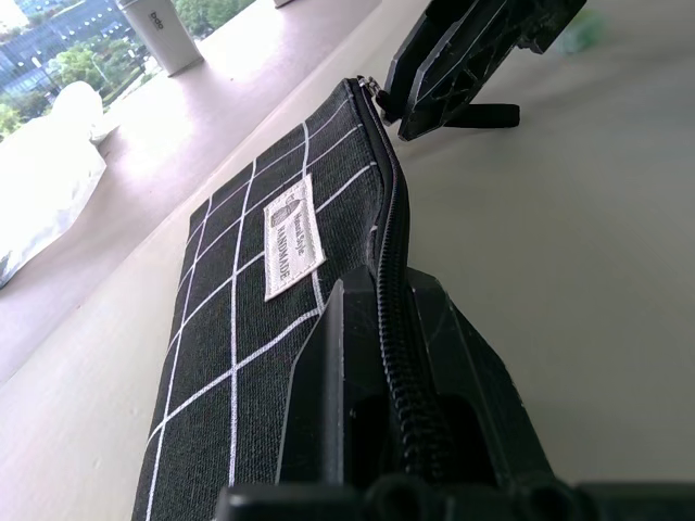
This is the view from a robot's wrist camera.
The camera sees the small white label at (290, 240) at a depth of 14.6 cm.
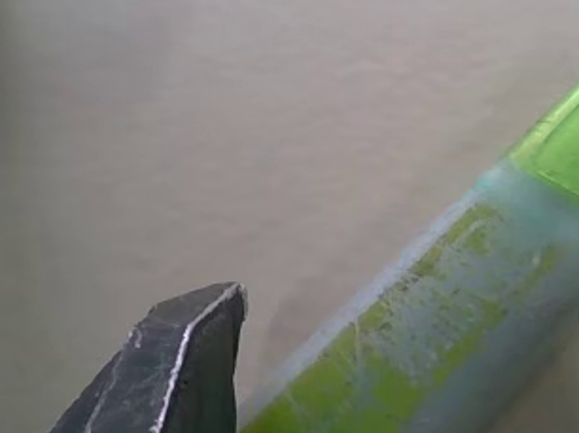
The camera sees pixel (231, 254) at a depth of 12.6 cm.
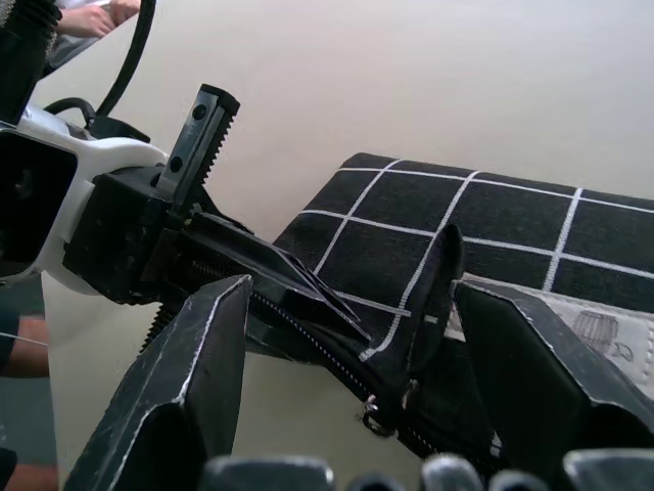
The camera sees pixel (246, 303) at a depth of 9.9 cm.
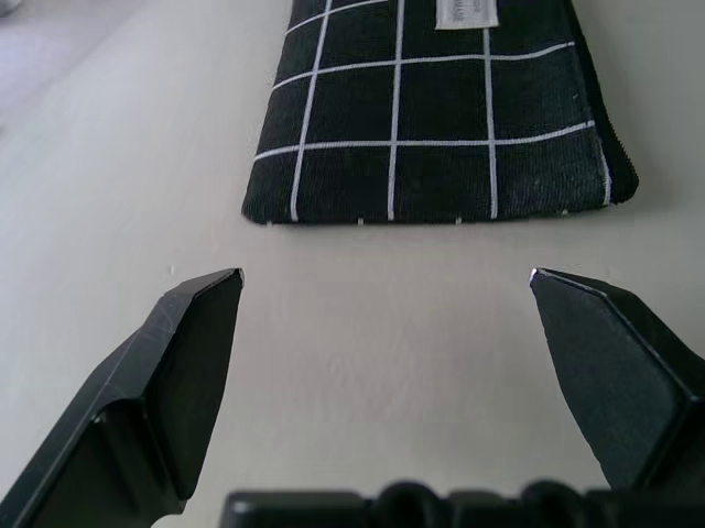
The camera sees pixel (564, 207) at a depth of 13.9 cm.
